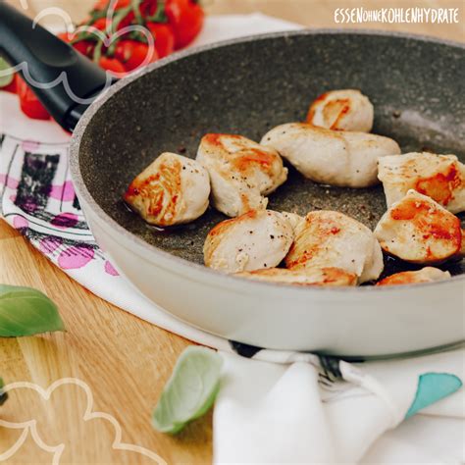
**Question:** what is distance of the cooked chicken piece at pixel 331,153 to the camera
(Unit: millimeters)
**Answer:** 592 millimeters

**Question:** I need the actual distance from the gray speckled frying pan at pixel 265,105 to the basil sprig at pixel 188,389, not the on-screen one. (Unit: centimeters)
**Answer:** 24.3 centimeters

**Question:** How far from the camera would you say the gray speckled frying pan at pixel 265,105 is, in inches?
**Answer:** 26.5 inches

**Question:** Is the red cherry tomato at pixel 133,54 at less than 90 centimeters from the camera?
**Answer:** yes

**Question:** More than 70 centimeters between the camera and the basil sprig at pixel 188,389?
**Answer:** no

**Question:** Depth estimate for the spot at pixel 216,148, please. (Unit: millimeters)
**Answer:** 587 millimeters

